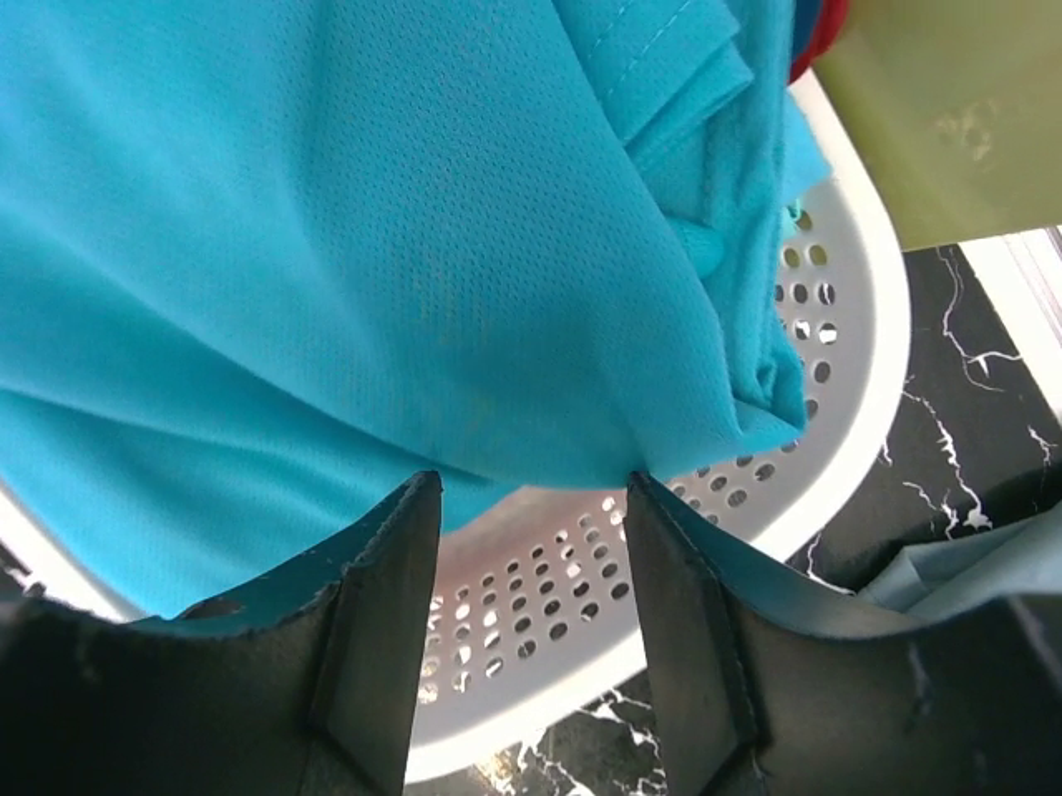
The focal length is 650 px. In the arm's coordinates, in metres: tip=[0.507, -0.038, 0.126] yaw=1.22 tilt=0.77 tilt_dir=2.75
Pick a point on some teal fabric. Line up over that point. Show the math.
Teal fabric: pixel (329, 249)
Going straight down, the gripper lands at: (529, 485)
Gap right in the image ≈ -0.038 m
Gap up in the image ≈ 0.051 m
Image right, in the arm's axes = (cos(yaw), sin(yaw)) = (cos(1.22), sin(1.22)) = (0.344, 0.939)
Image up, in the arm's axes = (-sin(yaw), cos(yaw)) = (-0.939, 0.344)
Move = gap right * image right + gap up * image up = -0.038 * (0.344, 0.939) + 0.051 * (-0.939, 0.344) = (-0.061, -0.018) m
Goal = tip + move = (0.507, -0.038) + (-0.061, -0.018) = (0.446, -0.056) m
Length of the move = sqrt((-0.061)^2 + (-0.018)^2) = 0.064 m
Lined up already (within 0.02 m)? 0.064 >= 0.02, so no
